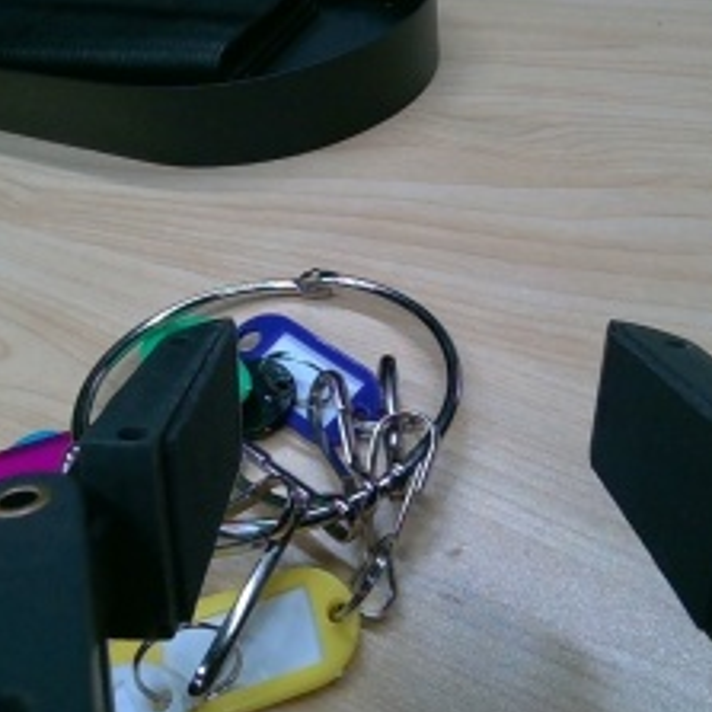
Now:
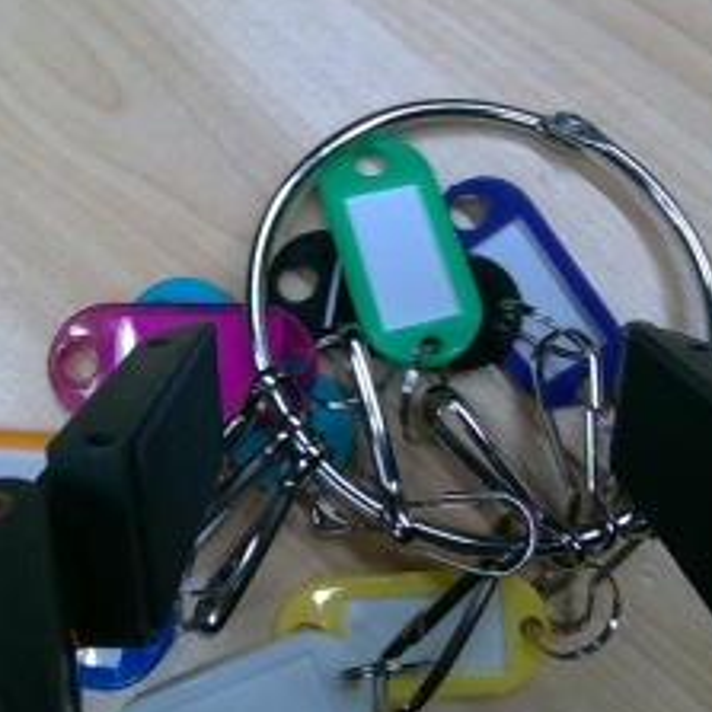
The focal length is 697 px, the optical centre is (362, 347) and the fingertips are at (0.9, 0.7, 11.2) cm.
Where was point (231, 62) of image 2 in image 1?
[85, 314]
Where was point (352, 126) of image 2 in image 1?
[159, 313]
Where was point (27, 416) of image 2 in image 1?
out of view
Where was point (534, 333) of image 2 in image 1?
[305, 394]
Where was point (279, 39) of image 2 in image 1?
[119, 295]
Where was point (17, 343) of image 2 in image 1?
out of view
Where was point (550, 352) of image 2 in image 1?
[319, 401]
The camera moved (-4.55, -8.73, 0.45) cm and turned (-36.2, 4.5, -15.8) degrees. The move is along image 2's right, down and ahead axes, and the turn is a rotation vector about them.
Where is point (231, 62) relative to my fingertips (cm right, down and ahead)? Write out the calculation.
Same point in image 1: (85, 314)
Lens distortion: small
With the camera's turn undone = (85, 314) rotated by (36.2, -4.5, 15.8) degrees = (14, -354)
Disparity in y = -354 - 62 = -416 px
Pixels from centre = -354 - 347 = -701 px
Depth = (focal length * move down - pixels from centre * move ahead) / disparity = (697 * (-8.73) - (-701) * 0.45) / (-416) = (-6084.81 - (-315.45)) / (-416) = -5769.36 / (-416) = 13.9 cm
Right of the camera = (x - centre x) * depth / focal length = (231 - 362) * 13.9 / 697 = -2.6 cm
Down from the camera = (y - centre y) * depth / focal length = (62 - 347) * 13.9 / 697 = -5.7 cm
From the fingertips = (right, down, depth) - fingertips = (-2.6, -5.7, 13.9) - (0.9, 0.7, 11.2) = (-3.5, -6.4, 2.7) cm
If I closed now, would that point be between the fingertips? no
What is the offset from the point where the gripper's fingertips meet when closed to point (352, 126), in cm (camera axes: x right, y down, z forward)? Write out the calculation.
Same point in image 1: (159, 313)
Lens distortion: small
With the camera's turn undone = (159, 313) rotated by (36.2, -4.5, 15.8) degrees = (119, -317)
Disparity in y = -317 - 126 = -443 px
Pixels from centre = -317 - 347 = -664 px
Depth = (focal length * move down - pixels from centre * move ahead) / disparity = (697 * (-8.73) - (-664) * 0.45) / (-443) = (-6084.81 - (-298.8)) / (-443) = -5786.01 / (-443) = 13.1 cm
Right of the camera = (x - centre x) * depth / focal length = (352 - 362) * 13.1 / 697 = -0.2 cm
Down from the camera = (y - centre y) * depth / focal length = (126 - 347) * 13.1 / 697 = -4.2 cm
From the fingertips = (right, down, depth) - fingertips = (-0.2, -4.2, 13.1) - (0.9, 0.7, 11.2) = (-1.1, -4.9, 1.9) cm
If I closed now, would that point be between the fingertips? no
